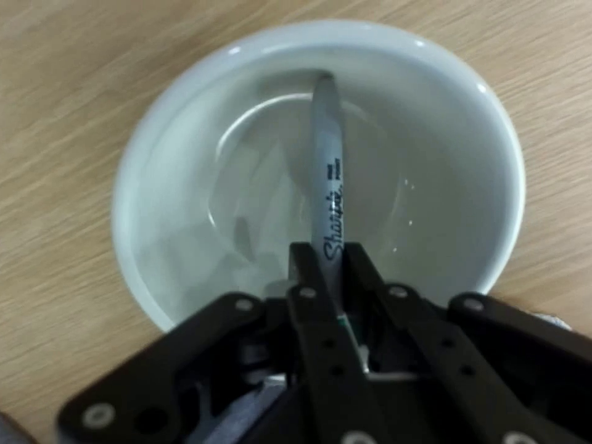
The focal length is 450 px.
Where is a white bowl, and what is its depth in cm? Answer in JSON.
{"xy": [210, 193], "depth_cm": 19.0}
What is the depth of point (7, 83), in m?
0.180
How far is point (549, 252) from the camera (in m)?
0.222
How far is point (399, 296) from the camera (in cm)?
12.5
